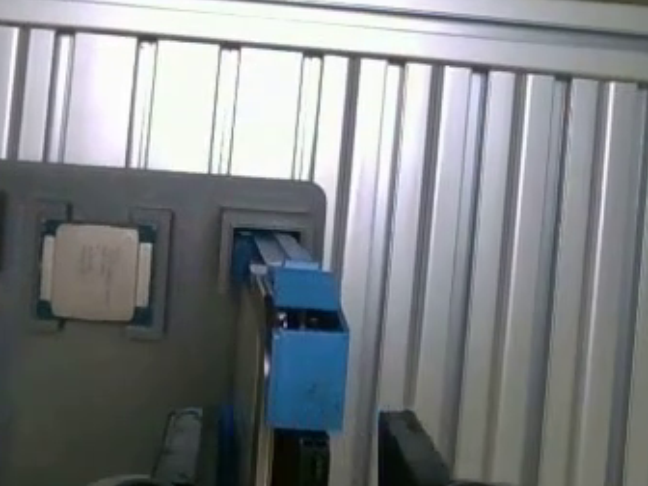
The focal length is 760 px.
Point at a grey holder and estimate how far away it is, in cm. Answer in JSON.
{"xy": [2, 197], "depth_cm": 34.9}
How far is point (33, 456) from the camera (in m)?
0.345
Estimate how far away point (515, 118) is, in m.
0.361
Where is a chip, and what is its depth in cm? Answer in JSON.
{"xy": [93, 270], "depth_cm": 33.4}
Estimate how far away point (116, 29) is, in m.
0.359
